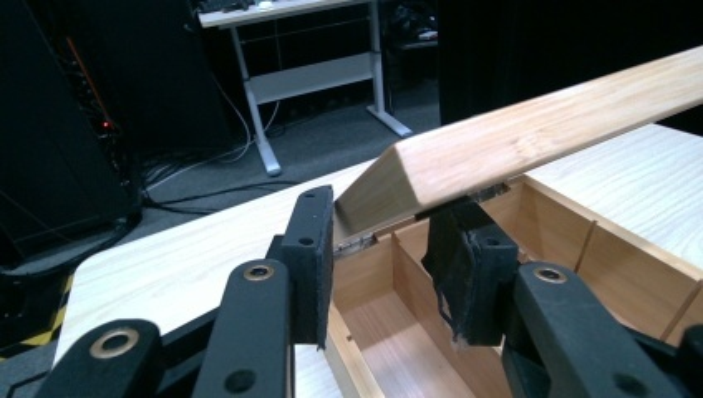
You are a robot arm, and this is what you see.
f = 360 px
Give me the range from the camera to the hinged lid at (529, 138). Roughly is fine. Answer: The camera is 8 cm from the hinged lid at (529, 138).
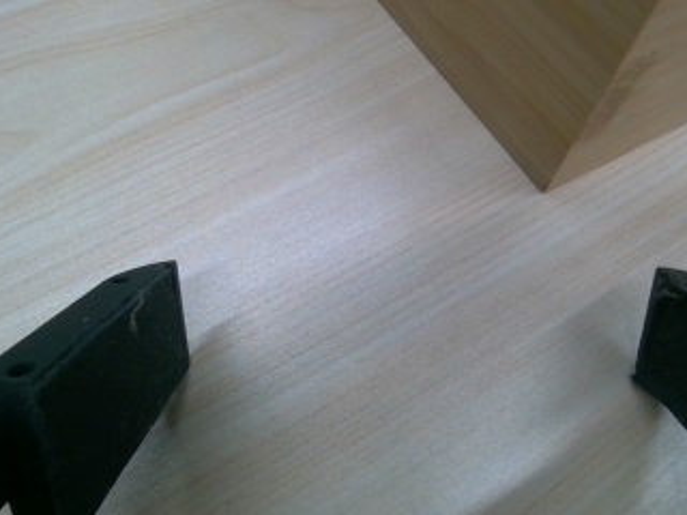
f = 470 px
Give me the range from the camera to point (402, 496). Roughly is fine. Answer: The camera is 8 cm from point (402, 496).
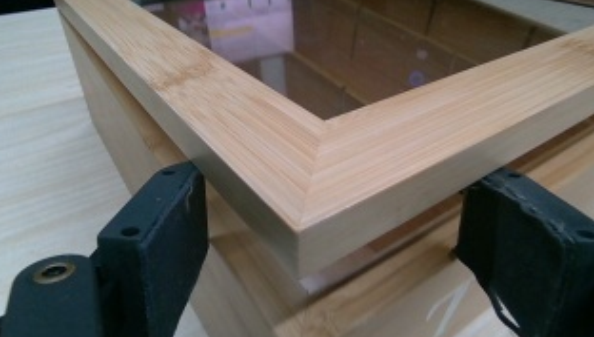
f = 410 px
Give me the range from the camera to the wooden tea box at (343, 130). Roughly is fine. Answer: The camera is 8 cm from the wooden tea box at (343, 130).
